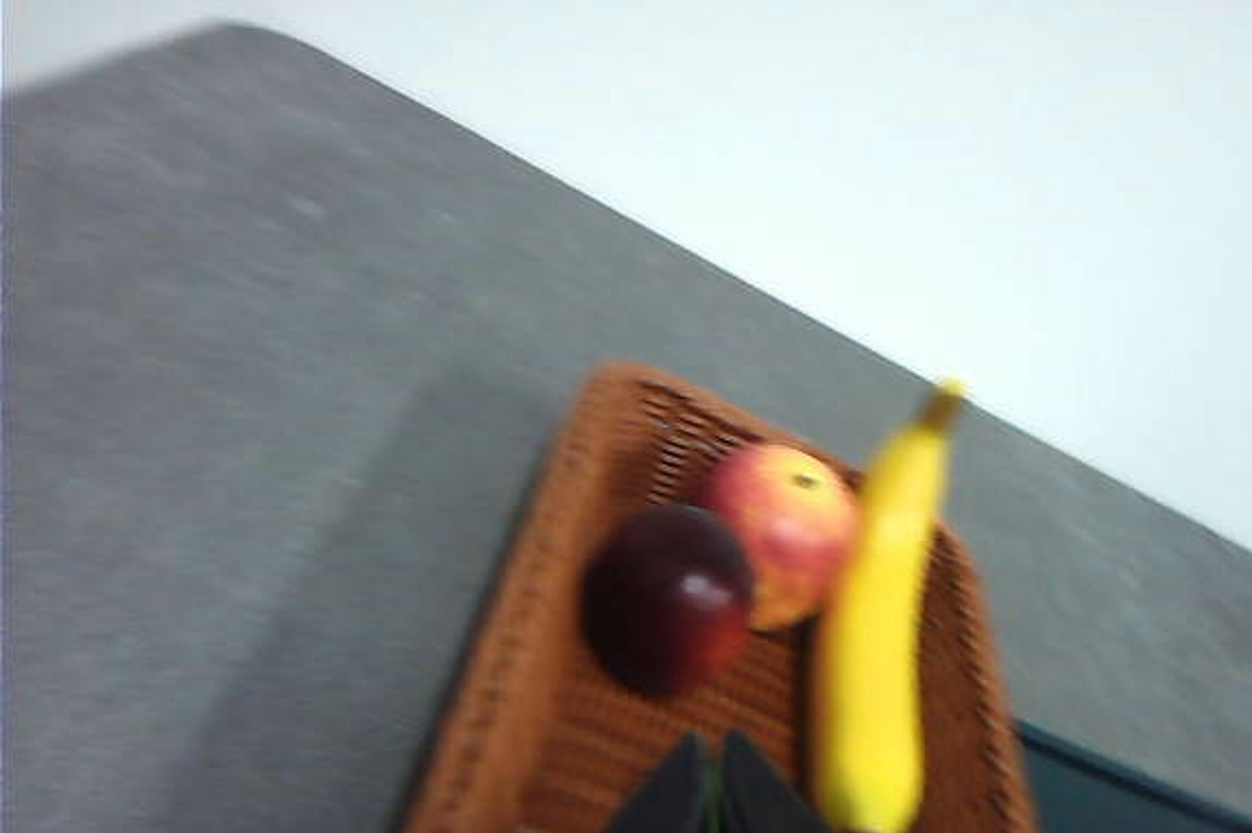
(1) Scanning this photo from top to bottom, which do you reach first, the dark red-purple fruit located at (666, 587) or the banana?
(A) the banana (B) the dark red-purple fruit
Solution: B
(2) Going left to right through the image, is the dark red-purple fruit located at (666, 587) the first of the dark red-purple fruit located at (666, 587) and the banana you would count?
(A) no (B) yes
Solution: B
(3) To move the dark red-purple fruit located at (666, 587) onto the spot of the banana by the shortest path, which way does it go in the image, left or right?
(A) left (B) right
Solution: B
